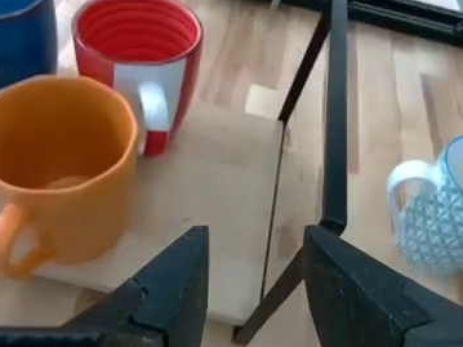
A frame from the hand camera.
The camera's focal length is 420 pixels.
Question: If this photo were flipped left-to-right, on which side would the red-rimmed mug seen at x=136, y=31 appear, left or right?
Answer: right

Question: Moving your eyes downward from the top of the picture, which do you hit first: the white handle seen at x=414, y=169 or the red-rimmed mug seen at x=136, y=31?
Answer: the red-rimmed mug

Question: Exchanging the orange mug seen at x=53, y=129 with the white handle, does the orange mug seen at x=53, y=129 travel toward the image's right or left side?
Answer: right

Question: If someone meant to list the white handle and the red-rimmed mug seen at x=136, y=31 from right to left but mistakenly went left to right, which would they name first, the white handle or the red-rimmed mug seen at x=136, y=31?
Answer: the red-rimmed mug

